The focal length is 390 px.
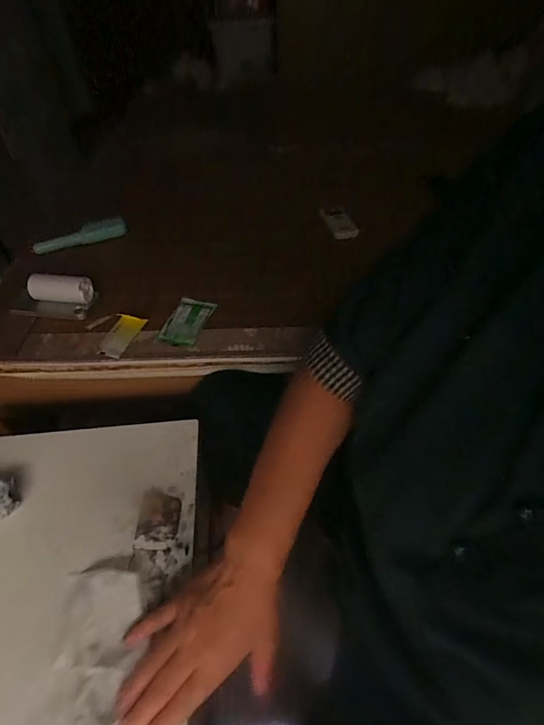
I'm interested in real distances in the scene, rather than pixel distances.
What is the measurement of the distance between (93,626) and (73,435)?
23.1cm

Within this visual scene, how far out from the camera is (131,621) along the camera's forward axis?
0.367 meters

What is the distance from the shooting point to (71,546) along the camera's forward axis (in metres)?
0.427

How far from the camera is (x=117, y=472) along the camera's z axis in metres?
0.481

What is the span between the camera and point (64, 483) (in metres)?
0.471

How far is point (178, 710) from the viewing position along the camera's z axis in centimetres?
31.7

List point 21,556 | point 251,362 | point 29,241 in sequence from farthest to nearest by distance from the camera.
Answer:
point 29,241 > point 251,362 > point 21,556

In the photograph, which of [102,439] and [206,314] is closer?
[102,439]

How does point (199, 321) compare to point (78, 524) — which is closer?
point (78, 524)

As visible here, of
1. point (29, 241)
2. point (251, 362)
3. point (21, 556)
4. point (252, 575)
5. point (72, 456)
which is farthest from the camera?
point (29, 241)

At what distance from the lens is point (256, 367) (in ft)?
2.099

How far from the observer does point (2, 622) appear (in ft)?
1.235

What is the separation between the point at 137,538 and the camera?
43.4cm

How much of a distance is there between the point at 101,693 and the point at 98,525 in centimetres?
15.5

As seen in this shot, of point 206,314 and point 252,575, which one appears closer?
point 252,575

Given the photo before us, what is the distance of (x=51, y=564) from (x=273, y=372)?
387 mm

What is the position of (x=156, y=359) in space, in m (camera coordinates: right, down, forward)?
(-0.182, -0.004, 0.617)

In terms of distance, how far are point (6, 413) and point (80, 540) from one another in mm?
442

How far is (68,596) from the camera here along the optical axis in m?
0.389

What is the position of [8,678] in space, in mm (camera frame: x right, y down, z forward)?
(-230, 277, 344)

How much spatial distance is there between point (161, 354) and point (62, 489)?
233 millimetres

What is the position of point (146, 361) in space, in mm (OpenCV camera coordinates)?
(-197, -1, 619)

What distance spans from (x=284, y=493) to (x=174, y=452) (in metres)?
0.202
